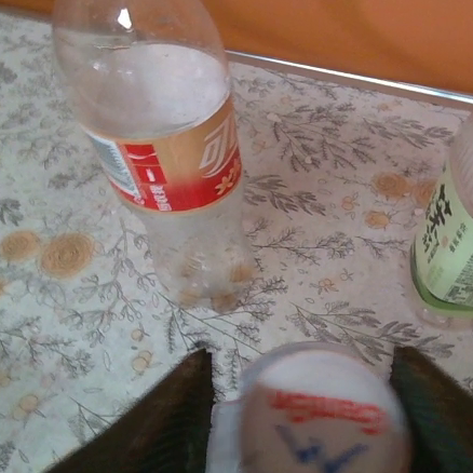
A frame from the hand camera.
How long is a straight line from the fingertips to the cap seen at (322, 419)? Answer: 1.7 centimetres away.
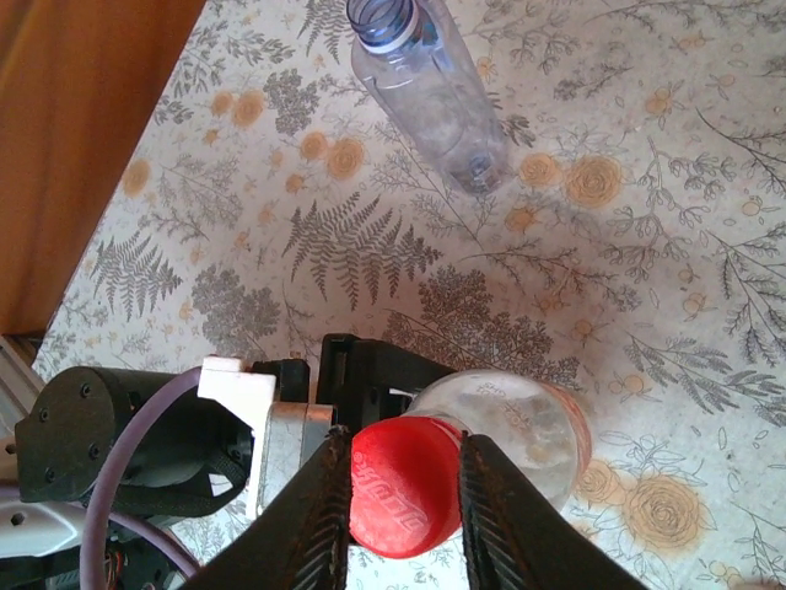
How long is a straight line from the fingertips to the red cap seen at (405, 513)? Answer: 1.5 centimetres away.
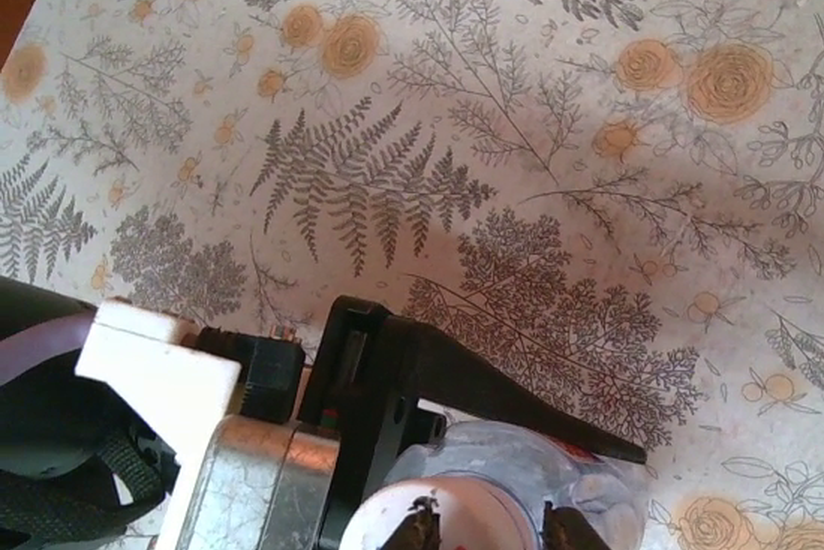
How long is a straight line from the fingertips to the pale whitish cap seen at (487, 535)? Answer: 0.6 centimetres away.
